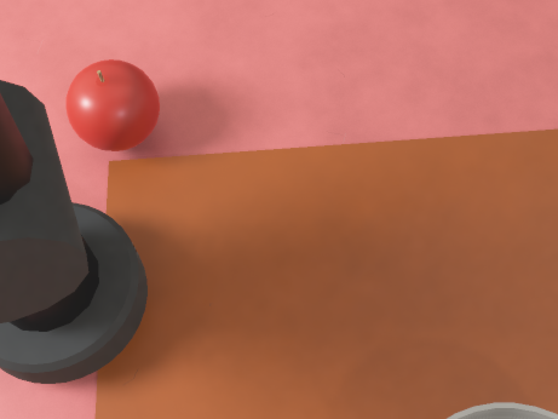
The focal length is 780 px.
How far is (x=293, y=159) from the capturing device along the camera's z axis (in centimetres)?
56.2

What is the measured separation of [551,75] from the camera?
58.6 centimetres

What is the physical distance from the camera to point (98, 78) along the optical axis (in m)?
0.529

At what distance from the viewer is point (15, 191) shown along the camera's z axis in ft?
1.177

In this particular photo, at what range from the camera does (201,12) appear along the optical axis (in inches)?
24.82

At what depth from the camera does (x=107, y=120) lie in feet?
1.724

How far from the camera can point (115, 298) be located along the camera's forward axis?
0.484m

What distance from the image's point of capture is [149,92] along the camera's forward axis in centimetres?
54.0

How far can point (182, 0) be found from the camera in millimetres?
637
